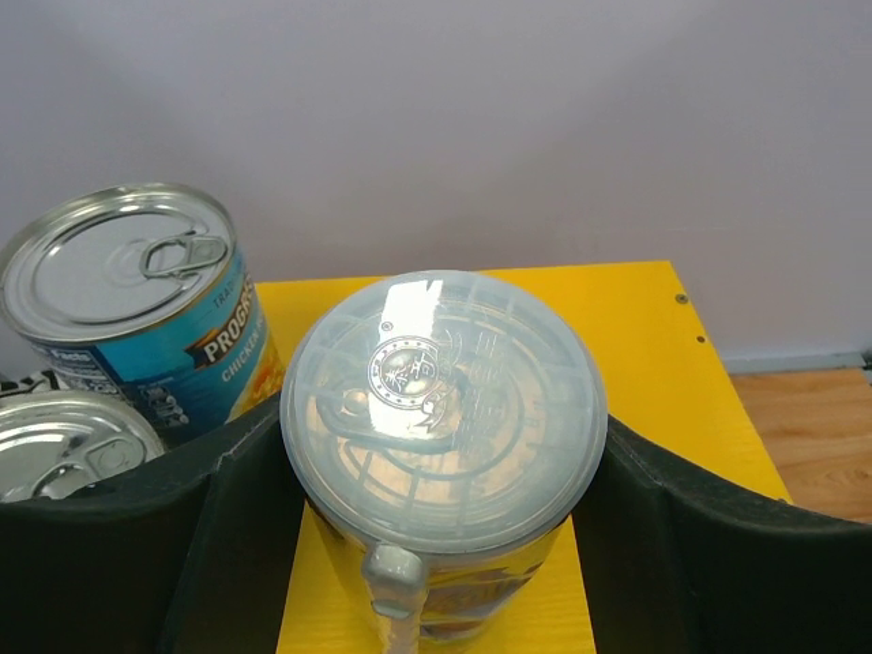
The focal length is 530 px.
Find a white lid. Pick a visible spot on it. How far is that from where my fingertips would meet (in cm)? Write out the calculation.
Where the fingertips would meet: pixel (441, 398), depth ~ 14.9 cm
White lid: pixel (443, 401), depth ~ 10.3 cm
Forward = object depth - fingertip depth = 10.3 - 14.9 = -4.6 cm
Right of the fingertips ~ 0.1 cm
Down from the fingertips ~ -0.5 cm
Distance = sqrt(forward**2 + right**2 + down**2) = sqrt((-4.6)**2 + 0.1**2 + (-0.5)**2) = 4.6 cm
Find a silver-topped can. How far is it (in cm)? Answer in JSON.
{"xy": [68, 442], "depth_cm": 15.1}
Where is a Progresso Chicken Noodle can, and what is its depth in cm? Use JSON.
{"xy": [128, 289], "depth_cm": 19.1}
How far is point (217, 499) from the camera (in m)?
0.076
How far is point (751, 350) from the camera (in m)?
0.751
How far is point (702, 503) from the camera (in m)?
0.073
